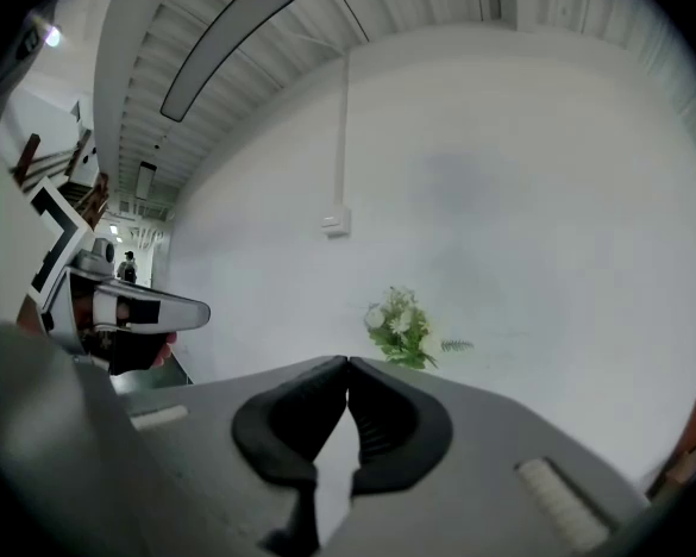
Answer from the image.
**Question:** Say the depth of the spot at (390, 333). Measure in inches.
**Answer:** 14.7 in

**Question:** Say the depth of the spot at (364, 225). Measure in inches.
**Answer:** 20.6 in

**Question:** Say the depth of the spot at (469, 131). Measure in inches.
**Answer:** 14.6 in

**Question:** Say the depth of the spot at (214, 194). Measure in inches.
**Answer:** 43.6 in

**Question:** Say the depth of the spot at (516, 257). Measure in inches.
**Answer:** 13.0 in

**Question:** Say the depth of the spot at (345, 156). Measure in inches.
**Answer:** 22.3 in

